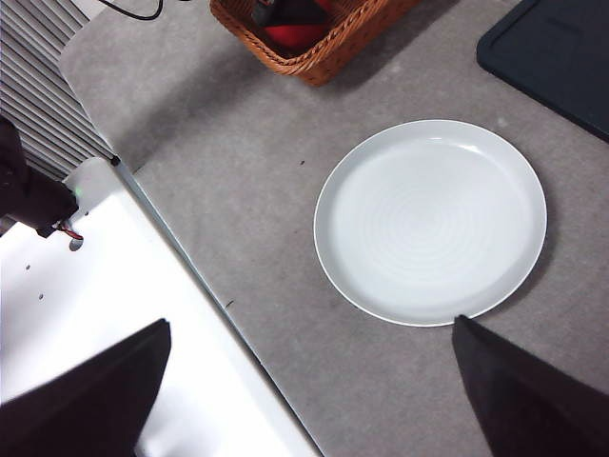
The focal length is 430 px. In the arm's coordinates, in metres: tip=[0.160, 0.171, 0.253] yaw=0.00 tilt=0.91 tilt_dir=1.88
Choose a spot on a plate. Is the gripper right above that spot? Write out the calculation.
Plate: at (430, 221)
Going straight down, the gripper lands at: (424, 408)
Gap right in the picture ≈ 0.023 m
Gap up in the picture ≈ 0.146 m
Picture right, in the arm's axes = (cos(yaw), sin(yaw)) = (cos(0.00), sin(0.00)) = (1.000, 0.000)
Picture up, in the arm's axes = (-sin(yaw), cos(yaw)) = (0.000, 1.000)
Move = gap right × picture right + gap up × picture up = 0.023 × (1.000, 0.000) + 0.146 × (0.000, 1.000) = (0.023, 0.146) m
Goal = tip + move = (0.160, 0.171) + (0.023, 0.146) = (0.183, 0.317) m
Length of the move = √(0.023² + 0.146²) = 0.148 m
Lined up (within 0.02 m)? 0.148 ≥ 0.02, so no
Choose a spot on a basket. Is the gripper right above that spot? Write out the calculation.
Basket: at (358, 19)
Going straight down, the gripper lands at: (424, 408)
Gap right in the picture ≈ -0.014 m
Gap up in the picture ≈ 0.329 m
Picture right, in the arm's axes = (cos(yaw), sin(yaw)) = (cos(0.00), sin(0.00)) = (1.000, 0.000)
Picture up, in the arm's axes = (-sin(yaw), cos(yaw)) = (0.000, 1.000)
Move = gap right × picture right + gap up × picture up = -0.014 × (1.000, 0.000) + 0.329 × (0.000, 1.000) = (-0.014, 0.329) m
Goal = tip + move = (0.160, 0.171) + (-0.014, 0.329) = (0.146, 0.500) m
Length of the move = √((-0.014)² + 0.329²) = 0.329 m
Lined up (within 0.02 m)? 0.329 ≥ 0.02, so no
